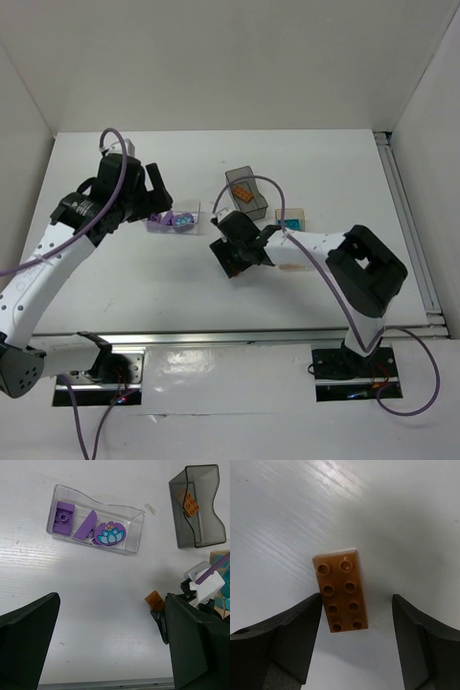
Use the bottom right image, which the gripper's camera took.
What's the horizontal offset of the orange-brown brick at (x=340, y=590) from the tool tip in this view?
Left by 0.011 m
